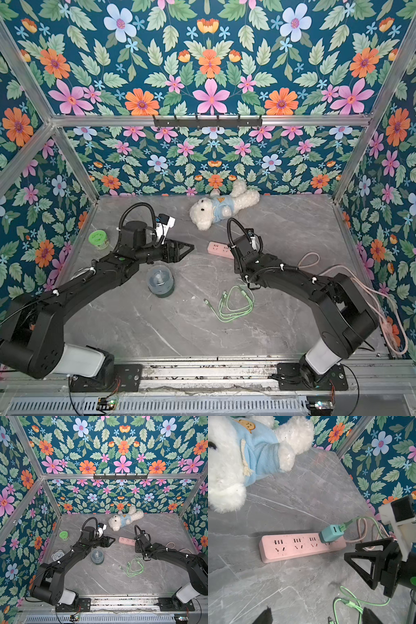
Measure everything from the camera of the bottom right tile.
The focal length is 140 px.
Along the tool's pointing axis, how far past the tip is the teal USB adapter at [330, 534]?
Approximately 21.6 cm.

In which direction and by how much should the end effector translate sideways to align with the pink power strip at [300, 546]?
Left 4.1 cm.

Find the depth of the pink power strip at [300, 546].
Approximately 29.0 cm.

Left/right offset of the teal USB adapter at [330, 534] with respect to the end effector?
Right 2.4 cm.

